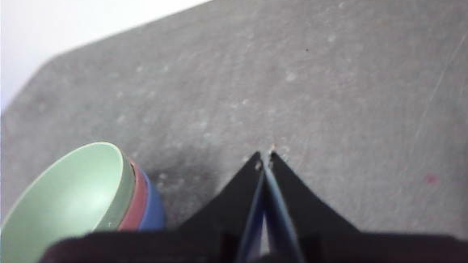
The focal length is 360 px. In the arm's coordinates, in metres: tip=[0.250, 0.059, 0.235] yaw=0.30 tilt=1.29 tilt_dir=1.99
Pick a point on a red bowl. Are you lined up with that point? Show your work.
Red bowl: at (132, 220)
Going straight down, the gripper lands: below the picture
Error right in the picture ~ -0.189 m
Error up in the picture ~ 0.101 m
Picture right, in the arm's axes = (cos(yaw), sin(yaw)) = (cos(0.30), sin(0.30)) = (0.955, 0.296)
Picture up, in the arm's axes = (-sin(yaw), cos(yaw)) = (-0.296, 0.955)
Move = error right * picture right + error up * picture up = -0.189 * (0.955, 0.296) + 0.101 * (-0.296, 0.955) = (-0.210, 0.041) m
Goal = tip + move = (0.250, 0.059) + (-0.210, 0.041) = (0.040, 0.100) m
Length of the move = sqrt((-0.210)**2 + 0.041**2) = 0.214 m
Lined up (within 0.02 m)? 0.214 >= 0.02, so no
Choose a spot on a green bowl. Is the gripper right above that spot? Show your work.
Green bowl: at (82, 196)
Going straight down, the gripper lands: below the picture
Error right in the picture ~ -0.293 m
Error up in the picture ~ 0.169 m
Picture right, in the arm's axes = (cos(yaw), sin(yaw)) = (cos(0.30), sin(0.30)) = (0.955, 0.296)
Picture up, in the arm's axes = (-sin(yaw), cos(yaw)) = (-0.296, 0.955)
Move = error right * picture right + error up * picture up = -0.293 * (0.955, 0.296) + 0.169 * (-0.296, 0.955) = (-0.330, 0.075) m
Goal = tip + move = (0.250, 0.059) + (-0.330, 0.075) = (-0.080, 0.134) m
Length of the move = sqrt((-0.330)**2 + 0.075**2) = 0.338 m
Lined up (within 0.02 m)? 0.338 >= 0.02, so no
